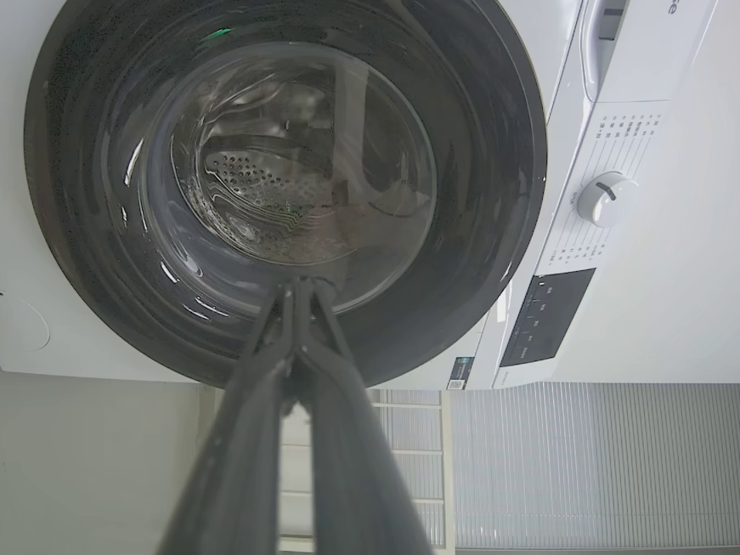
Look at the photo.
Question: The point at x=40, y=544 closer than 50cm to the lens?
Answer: no

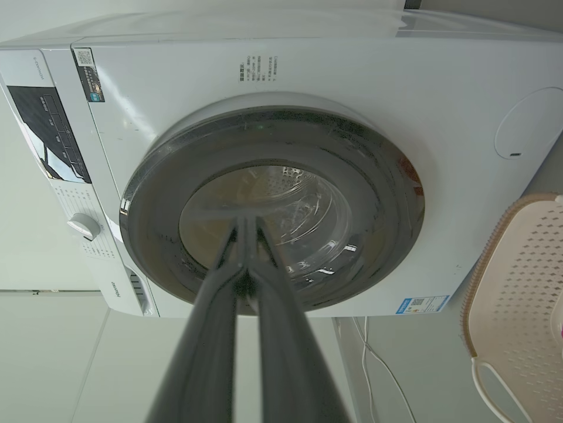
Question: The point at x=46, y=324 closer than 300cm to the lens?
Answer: yes

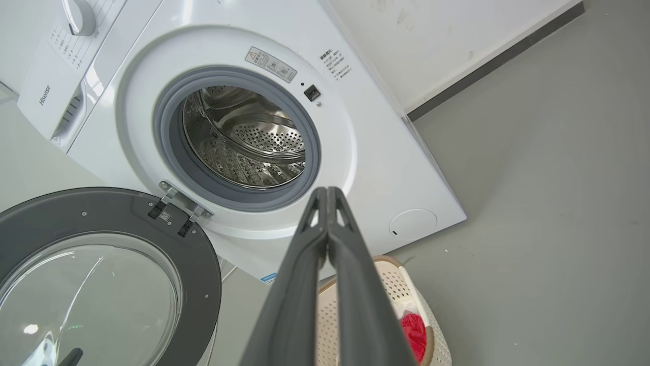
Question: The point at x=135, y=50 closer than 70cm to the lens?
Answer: yes

